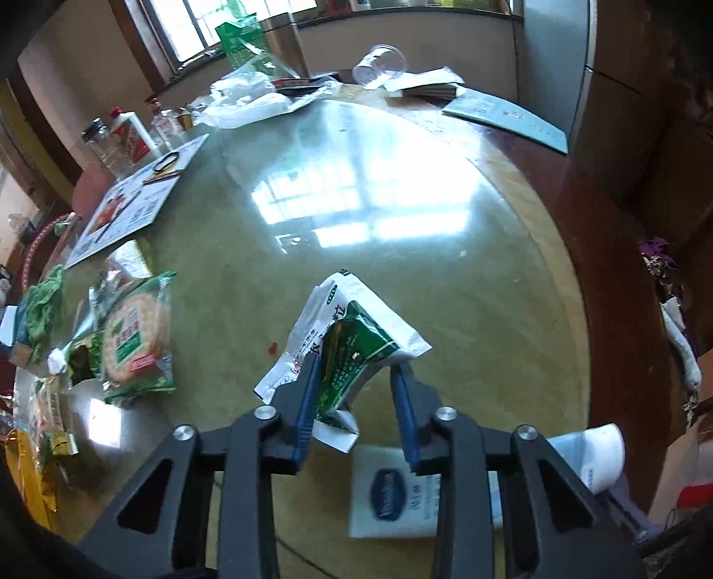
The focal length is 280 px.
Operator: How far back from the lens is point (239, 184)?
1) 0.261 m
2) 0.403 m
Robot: 1)
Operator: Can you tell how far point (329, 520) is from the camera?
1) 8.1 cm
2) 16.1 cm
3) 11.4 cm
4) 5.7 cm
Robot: 3)
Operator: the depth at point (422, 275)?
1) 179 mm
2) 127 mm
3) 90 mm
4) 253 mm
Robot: 1)
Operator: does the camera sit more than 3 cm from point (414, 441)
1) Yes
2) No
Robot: 1)
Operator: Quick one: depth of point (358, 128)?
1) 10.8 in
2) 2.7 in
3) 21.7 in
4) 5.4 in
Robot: 1)
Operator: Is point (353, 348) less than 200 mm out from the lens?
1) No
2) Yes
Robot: 2)
